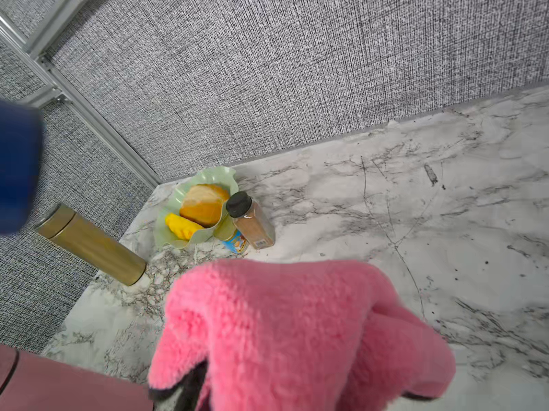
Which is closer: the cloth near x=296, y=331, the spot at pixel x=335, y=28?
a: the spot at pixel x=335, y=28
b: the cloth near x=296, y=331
b
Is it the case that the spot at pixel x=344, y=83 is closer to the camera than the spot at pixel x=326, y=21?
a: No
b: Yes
a
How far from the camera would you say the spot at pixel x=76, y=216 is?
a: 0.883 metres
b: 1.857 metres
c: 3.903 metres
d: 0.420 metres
d
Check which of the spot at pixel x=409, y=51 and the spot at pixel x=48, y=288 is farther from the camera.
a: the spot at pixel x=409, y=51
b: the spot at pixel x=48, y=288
b
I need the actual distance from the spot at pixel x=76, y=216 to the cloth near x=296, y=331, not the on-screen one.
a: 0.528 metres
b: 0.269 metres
a
